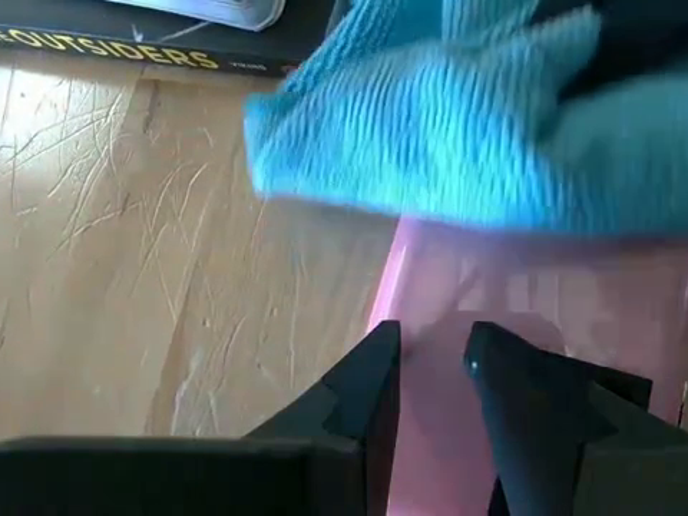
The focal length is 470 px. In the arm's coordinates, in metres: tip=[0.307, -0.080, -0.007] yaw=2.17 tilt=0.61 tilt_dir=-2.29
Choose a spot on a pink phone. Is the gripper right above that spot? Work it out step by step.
Pink phone: pixel (533, 307)
Spot straight below the gripper: (436, 342)
Gap right in the image ≈ 0.023 m
Gap up in the image ≈ 0.007 m
Image right, in the arm's axes = (cos(yaw), sin(yaw)) = (cos(2.17), sin(2.17)) = (-0.564, 0.826)
Image up, in the arm's axes = (-sin(yaw), cos(yaw)) = (-0.826, -0.564)
Move = gap right * image right + gap up * image up = 0.023 * (-0.564, 0.826) + 0.007 * (-0.826, -0.564) = (-0.019, 0.015) m
Goal = tip + move = (0.307, -0.080) + (-0.019, 0.015) = (0.288, -0.065) m
Length of the move = sqrt((-0.019)^2 + 0.015^2) = 0.024 m
Lined up (within 0.02 m)? 0.024 >= 0.02, so no
